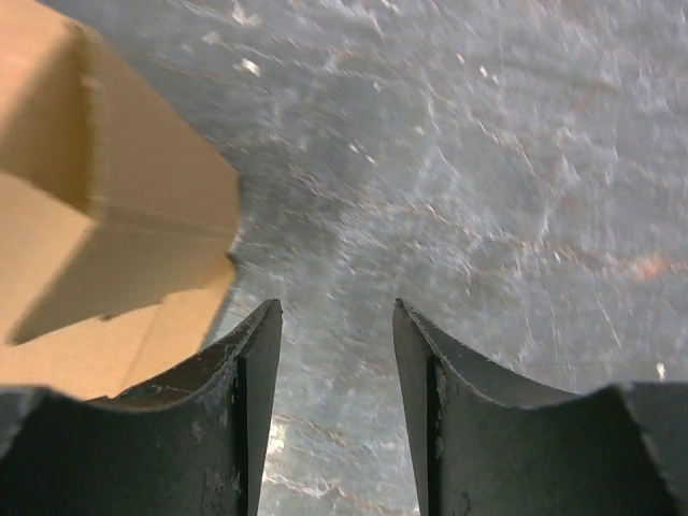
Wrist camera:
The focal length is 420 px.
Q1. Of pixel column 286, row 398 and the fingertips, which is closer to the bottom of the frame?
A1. Pixel column 286, row 398.

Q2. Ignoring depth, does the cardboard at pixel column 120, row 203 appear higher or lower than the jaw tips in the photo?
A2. Higher.

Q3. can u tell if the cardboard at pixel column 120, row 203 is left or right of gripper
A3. Left.

